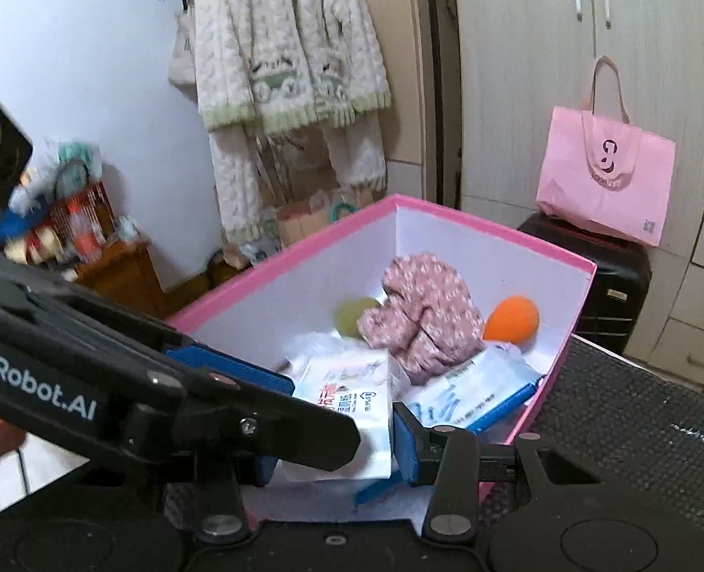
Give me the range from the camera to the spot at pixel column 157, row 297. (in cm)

110.9cm.

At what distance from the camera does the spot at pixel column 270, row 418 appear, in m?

0.091m.

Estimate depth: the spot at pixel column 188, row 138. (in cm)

138.0cm.

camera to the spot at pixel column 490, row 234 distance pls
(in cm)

32.7cm.

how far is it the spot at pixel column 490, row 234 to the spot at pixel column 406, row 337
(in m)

0.123m.

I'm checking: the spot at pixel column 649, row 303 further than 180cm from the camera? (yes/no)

No.

